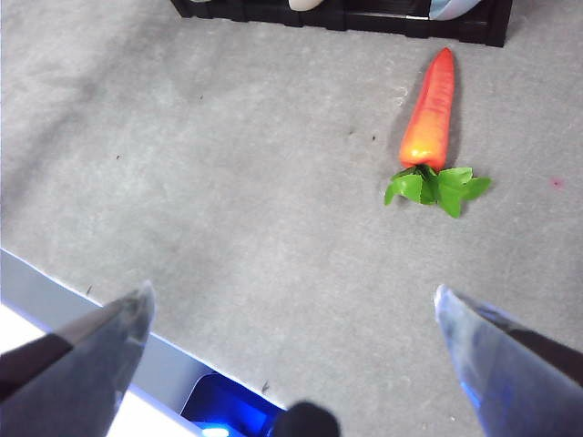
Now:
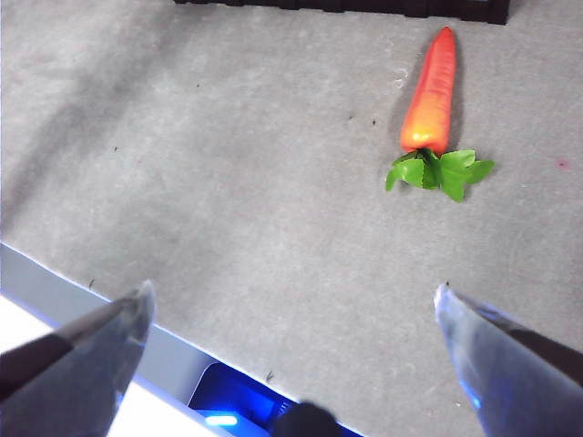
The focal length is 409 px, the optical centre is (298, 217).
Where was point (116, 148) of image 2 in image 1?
[118, 157]
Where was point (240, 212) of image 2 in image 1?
[240, 223]
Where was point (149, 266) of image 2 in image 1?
[148, 274]
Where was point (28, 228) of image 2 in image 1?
[27, 234]
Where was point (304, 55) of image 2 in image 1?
[307, 71]
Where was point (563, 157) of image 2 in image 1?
[557, 177]
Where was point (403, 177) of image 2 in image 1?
[401, 192]
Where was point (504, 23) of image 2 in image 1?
[501, 45]
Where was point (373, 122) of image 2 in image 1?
[373, 137]
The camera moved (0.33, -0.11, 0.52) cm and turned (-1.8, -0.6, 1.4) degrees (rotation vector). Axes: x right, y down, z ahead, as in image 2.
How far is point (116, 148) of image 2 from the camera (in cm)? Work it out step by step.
Same point in image 1: (118, 157)
Lens distortion: small
Without the rotation = (118, 157) rotated by (1.8, 0.6, -1.4) degrees = (121, 148)
Shift in x = 121 - 116 = 5 px, too small to triangulate
Estimated depth ≈ 48.3 cm
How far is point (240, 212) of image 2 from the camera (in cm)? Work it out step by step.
Same point in image 1: (240, 223)
Lens distortion: small
Without the rotation = (240, 223) rotated by (1.8, 0.6, -1.4) degrees = (244, 212)
Shift in x = 244 - 240 = 4 px, too small to triangulate
Estimated depth ≈ 40.3 cm
